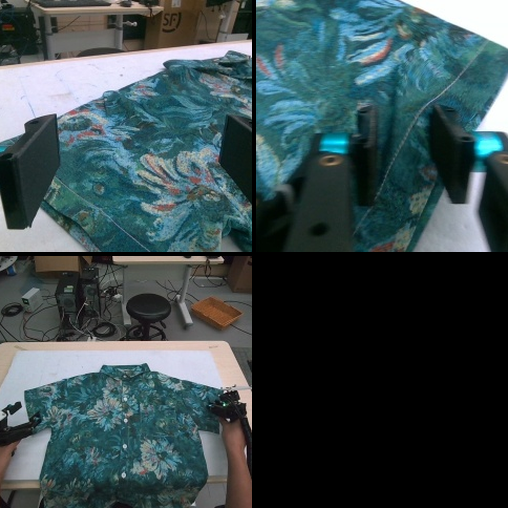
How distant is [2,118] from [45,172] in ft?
0.602

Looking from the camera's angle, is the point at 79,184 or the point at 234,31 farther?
the point at 234,31

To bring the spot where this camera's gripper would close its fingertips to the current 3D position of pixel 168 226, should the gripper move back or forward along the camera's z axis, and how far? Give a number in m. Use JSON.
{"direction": "forward", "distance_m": 0.029}

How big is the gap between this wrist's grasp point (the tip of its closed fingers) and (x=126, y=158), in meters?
0.081

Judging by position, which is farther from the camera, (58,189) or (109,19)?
(109,19)

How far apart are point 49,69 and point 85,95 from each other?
0.362ft

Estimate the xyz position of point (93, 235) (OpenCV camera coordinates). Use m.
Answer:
(-0.019, 0.064, 0.131)

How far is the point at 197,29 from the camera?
8.876 feet

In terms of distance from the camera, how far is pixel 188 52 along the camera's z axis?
483mm

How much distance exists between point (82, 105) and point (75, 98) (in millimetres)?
29

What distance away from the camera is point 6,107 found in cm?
25.6

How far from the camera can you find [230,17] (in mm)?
2278

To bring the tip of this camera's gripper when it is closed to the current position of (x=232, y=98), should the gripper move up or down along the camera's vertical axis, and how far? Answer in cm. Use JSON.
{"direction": "up", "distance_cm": 4.4}

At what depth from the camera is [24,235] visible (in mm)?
132

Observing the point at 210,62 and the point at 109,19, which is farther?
the point at 109,19

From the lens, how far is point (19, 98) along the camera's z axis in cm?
27.7

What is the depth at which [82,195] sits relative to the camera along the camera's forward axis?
0.158m

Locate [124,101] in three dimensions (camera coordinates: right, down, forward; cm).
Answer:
(-0.2, -2.8, 26.1)

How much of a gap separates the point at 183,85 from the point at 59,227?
0.255 meters

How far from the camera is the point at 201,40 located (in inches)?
109.18

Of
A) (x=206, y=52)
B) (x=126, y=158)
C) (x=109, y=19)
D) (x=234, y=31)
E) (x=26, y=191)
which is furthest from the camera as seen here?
(x=234, y=31)

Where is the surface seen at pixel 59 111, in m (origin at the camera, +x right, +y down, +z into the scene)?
(-0.075, -0.016, 0.254)

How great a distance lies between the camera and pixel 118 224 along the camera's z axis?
14.1 cm

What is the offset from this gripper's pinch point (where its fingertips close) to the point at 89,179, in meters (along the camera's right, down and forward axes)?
(-0.034, 0.033, 0.058)

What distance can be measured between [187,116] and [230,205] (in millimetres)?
120

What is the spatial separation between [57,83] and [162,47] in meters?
2.531

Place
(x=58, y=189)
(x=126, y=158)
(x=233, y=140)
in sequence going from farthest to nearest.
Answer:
1. (x=126, y=158)
2. (x=58, y=189)
3. (x=233, y=140)
